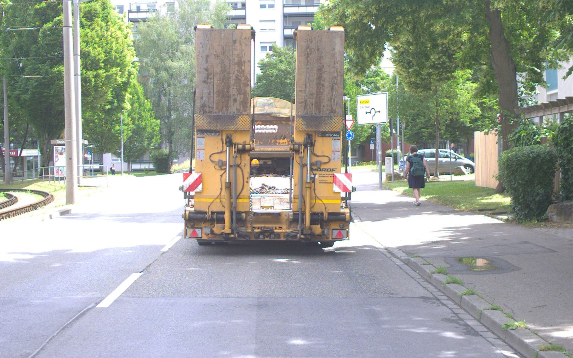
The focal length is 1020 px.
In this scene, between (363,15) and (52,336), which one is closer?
(52,336)

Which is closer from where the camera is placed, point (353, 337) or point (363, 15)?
point (353, 337)

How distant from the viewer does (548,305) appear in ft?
32.4

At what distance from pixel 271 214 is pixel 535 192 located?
22.7 ft

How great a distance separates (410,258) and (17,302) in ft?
22.0

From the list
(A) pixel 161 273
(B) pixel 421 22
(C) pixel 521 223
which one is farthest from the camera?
(B) pixel 421 22

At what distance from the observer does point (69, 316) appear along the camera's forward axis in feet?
32.3

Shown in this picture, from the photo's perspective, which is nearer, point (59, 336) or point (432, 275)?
point (59, 336)

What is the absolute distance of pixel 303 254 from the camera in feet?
52.9

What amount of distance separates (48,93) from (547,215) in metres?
46.9

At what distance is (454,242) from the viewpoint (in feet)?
58.4

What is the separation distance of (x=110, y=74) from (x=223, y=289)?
51.8m

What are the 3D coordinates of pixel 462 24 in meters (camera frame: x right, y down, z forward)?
(4.52, -3.81, 25.95)

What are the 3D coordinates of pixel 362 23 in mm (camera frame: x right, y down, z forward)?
(2149, -4200, 28392)

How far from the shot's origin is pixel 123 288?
12.0 metres

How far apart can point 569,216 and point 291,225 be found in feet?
21.9

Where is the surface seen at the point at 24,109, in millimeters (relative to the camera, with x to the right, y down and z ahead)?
(-18000, -4536, 70883)

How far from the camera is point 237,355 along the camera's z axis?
7.90 meters

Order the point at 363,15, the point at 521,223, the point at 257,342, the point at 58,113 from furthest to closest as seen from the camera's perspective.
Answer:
the point at 58,113
the point at 363,15
the point at 521,223
the point at 257,342

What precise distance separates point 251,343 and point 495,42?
23618 mm

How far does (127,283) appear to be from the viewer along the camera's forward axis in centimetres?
1229

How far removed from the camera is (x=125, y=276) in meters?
13.1

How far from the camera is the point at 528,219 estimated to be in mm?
20239
